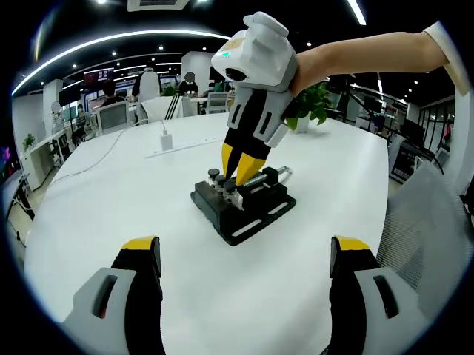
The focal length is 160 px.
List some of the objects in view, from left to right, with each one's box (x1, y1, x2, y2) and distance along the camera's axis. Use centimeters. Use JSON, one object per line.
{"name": "white power adapter", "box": [160, 129, 173, 151], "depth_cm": 45.1}
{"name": "white office chair", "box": [206, 92, 228, 114], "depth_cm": 300.9}
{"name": "black knob", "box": [208, 169, 220, 180], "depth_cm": 23.8}
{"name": "black knob", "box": [215, 175, 226, 186], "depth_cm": 22.5}
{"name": "black knob", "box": [224, 180, 236, 193], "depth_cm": 21.2}
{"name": "green potted plant", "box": [286, 82, 333, 132], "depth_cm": 66.1}

